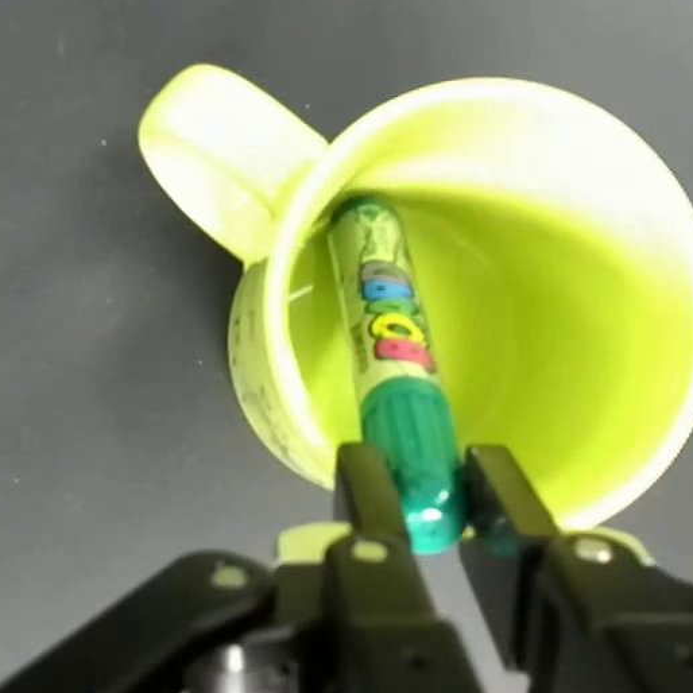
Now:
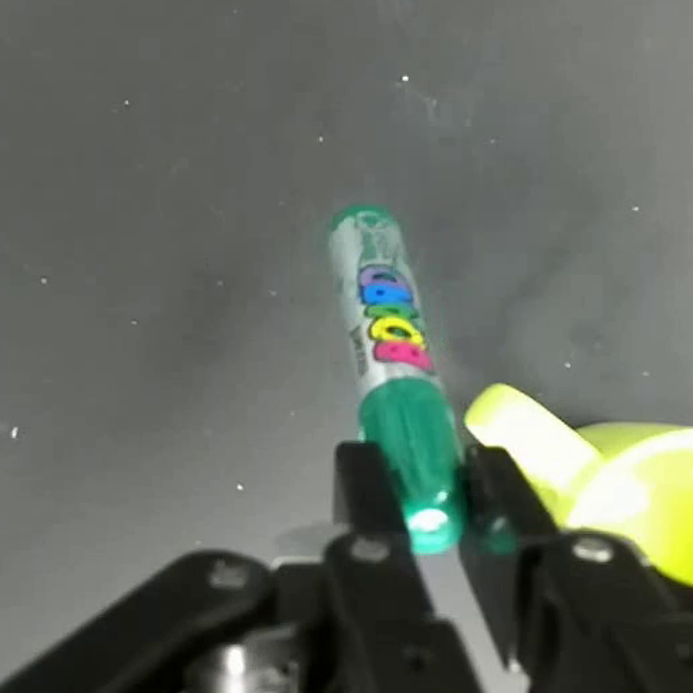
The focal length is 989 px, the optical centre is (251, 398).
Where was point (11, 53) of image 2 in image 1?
out of view
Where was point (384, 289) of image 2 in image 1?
moved
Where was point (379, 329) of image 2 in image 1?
moved
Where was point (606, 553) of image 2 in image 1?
on the gripper
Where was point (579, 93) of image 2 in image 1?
out of view
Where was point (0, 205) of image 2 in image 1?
out of view
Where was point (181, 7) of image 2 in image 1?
out of view
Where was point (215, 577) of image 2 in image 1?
on the gripper
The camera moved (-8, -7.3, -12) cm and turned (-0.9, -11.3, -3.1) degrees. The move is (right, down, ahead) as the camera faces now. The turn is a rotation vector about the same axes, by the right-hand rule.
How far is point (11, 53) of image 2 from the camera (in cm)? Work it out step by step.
In image 1: out of view, so can't triangulate
Depth ≈ 40.7 cm
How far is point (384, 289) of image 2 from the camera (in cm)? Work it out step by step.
In image 1: it moved, so can't triangulate
Depth ≈ 20.8 cm
